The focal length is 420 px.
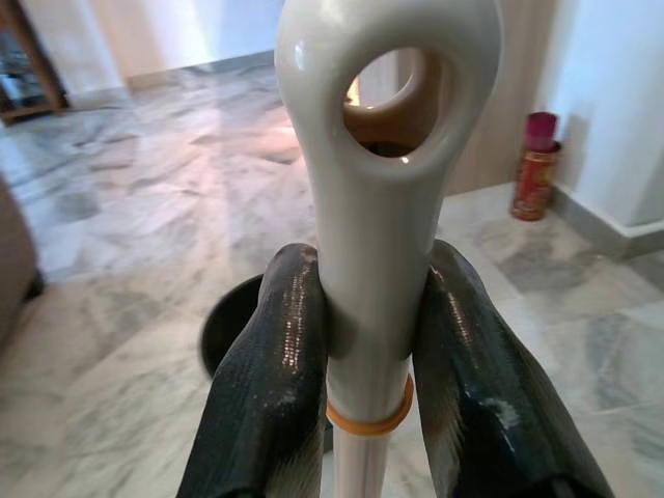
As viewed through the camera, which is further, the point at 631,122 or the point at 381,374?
the point at 631,122

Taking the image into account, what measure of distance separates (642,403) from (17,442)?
1269 millimetres

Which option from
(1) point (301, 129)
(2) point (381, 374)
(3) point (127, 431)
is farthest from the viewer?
(3) point (127, 431)

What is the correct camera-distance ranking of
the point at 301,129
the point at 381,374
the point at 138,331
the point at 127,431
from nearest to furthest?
the point at 301,129
the point at 381,374
the point at 127,431
the point at 138,331

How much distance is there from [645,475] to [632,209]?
0.59m

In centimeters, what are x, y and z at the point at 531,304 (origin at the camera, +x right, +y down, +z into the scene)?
(46.2, 13.5, 101.0)

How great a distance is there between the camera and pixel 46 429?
892mm

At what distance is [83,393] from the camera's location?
945mm

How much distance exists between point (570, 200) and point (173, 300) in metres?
1.14

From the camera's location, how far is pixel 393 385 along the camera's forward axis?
0.10m

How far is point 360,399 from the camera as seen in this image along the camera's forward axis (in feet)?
0.32

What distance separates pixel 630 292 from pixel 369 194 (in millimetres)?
1188

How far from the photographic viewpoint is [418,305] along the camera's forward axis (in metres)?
0.08

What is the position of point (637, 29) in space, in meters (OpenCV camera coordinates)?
(0.632, -0.461, 0.899)

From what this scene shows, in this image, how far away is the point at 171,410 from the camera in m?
0.89

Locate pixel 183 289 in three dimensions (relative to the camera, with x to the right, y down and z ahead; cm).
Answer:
(-42.8, 11.7, 117.0)

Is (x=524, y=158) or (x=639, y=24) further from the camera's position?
(x=524, y=158)

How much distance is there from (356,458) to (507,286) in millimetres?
1032

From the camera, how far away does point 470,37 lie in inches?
3.00

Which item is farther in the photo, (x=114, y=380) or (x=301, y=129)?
(x=114, y=380)

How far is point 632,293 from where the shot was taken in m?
1.01

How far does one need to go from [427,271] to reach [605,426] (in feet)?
3.10

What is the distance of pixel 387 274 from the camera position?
0.07 meters
